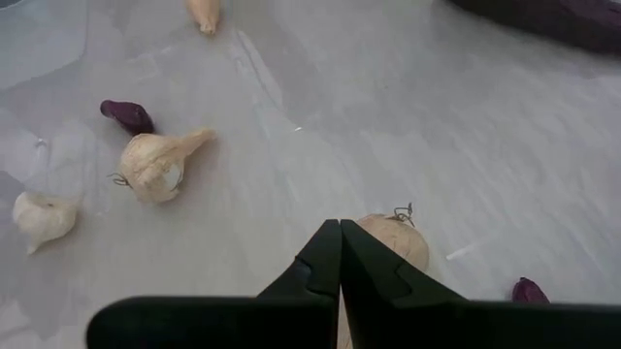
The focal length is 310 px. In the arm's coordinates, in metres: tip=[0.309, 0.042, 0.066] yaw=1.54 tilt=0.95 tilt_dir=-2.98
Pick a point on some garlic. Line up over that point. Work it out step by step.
Garlic: at (44, 213)
Where the gripper would land: (366, 278)
Error right in the image ≈ -0.197 m
Error up in the image ≈ 0.043 m
Image right, in the arm's axes = (cos(yaw), sin(yaw)) = (cos(1.54), sin(1.54)) = (0.031, 1.000)
Image up, in the arm's axes = (-sin(yaw), cos(yaw)) = (-1.000, 0.031)
Move = error right · image right + error up · image up = -0.197 · (0.031, 1.000) + 0.043 · (-1.000, 0.031) = (-0.049, -0.196) m
Target = tip + move = (0.309, 0.042) + (-0.049, -0.196) = (0.260, -0.154) m
Distance to move = √((-0.049)² + (-0.196)²) = 0.202 m
Lined up before moving (within 0.02 m)? 0.202 ≥ 0.02, so no
